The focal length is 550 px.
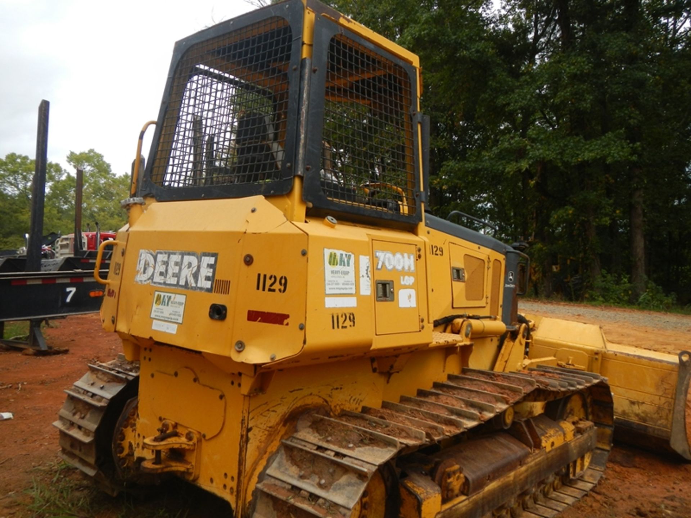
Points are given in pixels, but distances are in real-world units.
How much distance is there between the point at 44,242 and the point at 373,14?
18.0m

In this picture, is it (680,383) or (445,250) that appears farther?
(680,383)

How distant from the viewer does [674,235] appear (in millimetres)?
24844

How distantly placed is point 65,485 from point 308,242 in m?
2.92

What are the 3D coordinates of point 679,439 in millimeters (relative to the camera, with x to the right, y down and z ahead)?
(3056, 1647, 5016)

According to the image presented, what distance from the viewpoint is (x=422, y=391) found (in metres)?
3.44

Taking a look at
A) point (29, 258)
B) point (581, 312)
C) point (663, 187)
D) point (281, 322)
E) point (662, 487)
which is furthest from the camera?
point (663, 187)

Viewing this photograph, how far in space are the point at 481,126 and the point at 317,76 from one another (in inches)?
842

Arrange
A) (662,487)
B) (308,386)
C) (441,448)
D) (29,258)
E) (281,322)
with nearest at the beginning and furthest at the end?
(281,322), (308,386), (441,448), (662,487), (29,258)

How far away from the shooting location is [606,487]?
457 cm

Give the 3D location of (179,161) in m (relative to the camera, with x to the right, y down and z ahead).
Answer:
(-0.98, -0.57, 3.23)

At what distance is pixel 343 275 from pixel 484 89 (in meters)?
18.0

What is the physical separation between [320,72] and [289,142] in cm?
40

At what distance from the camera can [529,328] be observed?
206 inches

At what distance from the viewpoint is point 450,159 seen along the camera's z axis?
73.5 ft

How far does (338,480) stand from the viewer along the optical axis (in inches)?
91.5

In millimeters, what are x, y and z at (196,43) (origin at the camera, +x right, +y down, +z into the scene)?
(-878, -1267, 3227)

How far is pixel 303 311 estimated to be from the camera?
2332 mm

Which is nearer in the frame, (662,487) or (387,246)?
(387,246)

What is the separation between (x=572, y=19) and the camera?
60.7ft

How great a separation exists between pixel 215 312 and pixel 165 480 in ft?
5.83

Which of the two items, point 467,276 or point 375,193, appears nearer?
point 375,193

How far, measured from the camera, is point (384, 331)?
2.75 m
